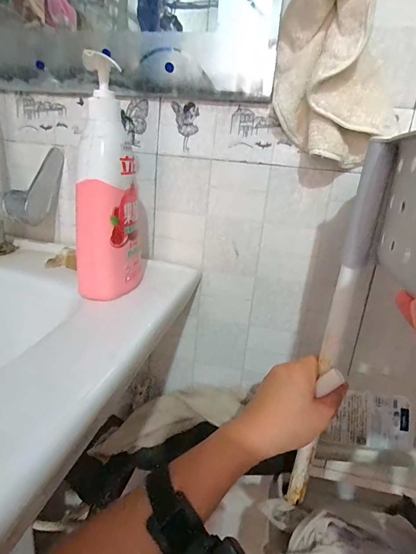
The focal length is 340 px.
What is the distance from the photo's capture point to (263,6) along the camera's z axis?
37.7 centimetres

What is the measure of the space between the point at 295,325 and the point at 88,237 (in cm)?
30.1

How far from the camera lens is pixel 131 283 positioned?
1.233 feet

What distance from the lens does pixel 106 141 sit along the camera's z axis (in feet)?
1.04

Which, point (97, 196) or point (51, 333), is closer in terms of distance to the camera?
point (97, 196)

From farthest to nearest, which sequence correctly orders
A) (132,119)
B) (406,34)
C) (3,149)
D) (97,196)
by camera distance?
(3,149) → (132,119) → (406,34) → (97,196)

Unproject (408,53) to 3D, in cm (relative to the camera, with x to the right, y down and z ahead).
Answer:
(21.7, -24.1, 36.8)

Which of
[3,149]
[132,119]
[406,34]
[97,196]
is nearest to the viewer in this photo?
[97,196]

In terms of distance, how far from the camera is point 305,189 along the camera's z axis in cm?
42.7

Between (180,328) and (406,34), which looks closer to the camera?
(406,34)

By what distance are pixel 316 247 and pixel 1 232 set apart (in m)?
0.42

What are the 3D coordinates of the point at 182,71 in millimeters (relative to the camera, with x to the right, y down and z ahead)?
(-31, -245, 406)

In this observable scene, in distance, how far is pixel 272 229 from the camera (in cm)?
44.9

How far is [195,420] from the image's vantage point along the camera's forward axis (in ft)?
1.62

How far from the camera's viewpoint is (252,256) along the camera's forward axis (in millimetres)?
463

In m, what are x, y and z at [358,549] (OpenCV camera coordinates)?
(0.136, 0.246, 0.307)

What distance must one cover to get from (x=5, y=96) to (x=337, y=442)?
63.7 centimetres

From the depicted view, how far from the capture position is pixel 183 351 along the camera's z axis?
53.0 cm

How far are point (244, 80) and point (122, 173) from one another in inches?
7.58

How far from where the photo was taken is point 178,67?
405mm

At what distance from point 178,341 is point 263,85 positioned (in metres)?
0.36

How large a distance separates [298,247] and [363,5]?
0.25 meters

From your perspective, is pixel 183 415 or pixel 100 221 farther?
pixel 183 415
